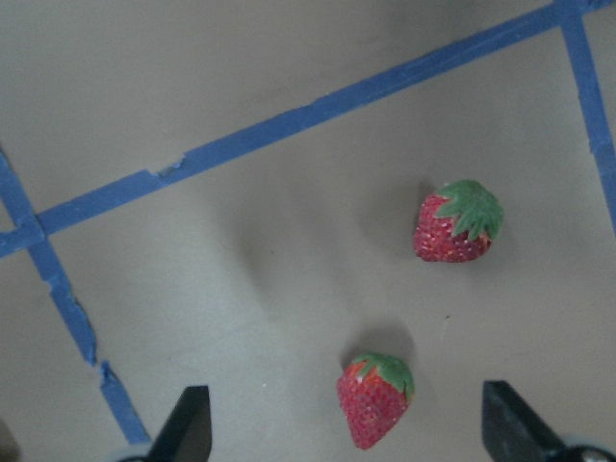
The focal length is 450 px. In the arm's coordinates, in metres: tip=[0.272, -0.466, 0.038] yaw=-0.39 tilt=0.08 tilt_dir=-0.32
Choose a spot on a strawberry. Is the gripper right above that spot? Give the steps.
Strawberry: pixel (375, 387)
Spot straight below the gripper: (328, 348)
Offset right in the image ≈ 0.016 m
Offset up in the image ≈ -0.008 m
Image right, in the arm's axes = (cos(yaw), sin(yaw)) = (cos(-0.39), sin(-0.39)) = (0.925, -0.380)
Image up, in the arm's axes = (-sin(yaw), cos(yaw)) = (0.380, 0.925)
Move = offset right * image right + offset up * image up = 0.016 * (0.925, -0.380) + (-0.008) * (0.380, 0.925) = (0.012, -0.013) m
New position = tip + move = (0.272, -0.466) + (0.012, -0.013) = (0.284, -0.479) m
Length of the move = sqrt(0.012^2 + (-0.013)^2) = 0.018 m
Lined up (within 0.02 m)? 0.018 < 0.02, so yes
